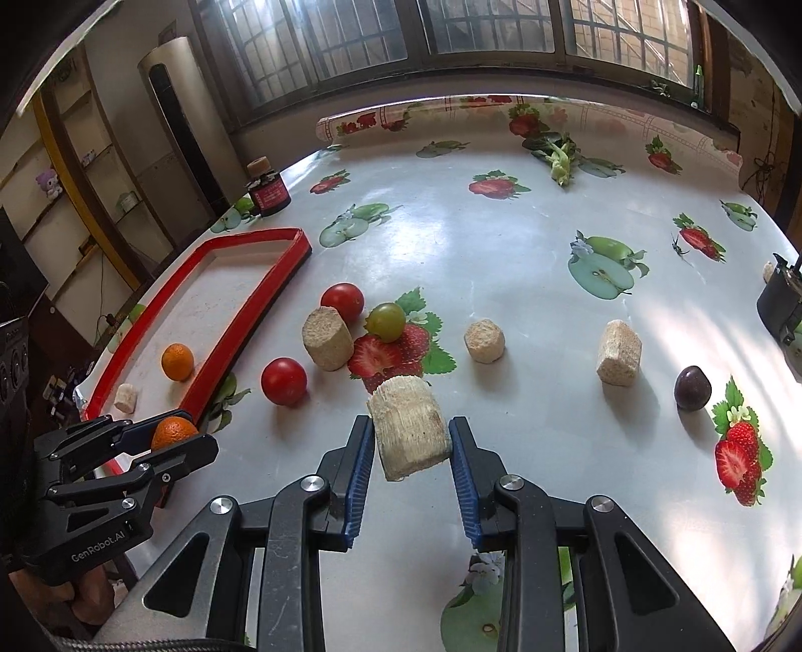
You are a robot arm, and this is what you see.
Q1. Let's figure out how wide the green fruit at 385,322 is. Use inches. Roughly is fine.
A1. about 1 in

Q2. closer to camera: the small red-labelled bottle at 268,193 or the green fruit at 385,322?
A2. the green fruit

